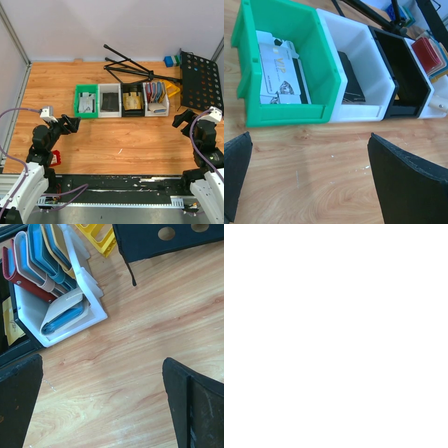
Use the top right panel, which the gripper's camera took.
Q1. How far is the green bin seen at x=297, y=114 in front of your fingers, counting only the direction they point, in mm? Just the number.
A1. 84

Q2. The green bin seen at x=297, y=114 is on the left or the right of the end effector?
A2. left

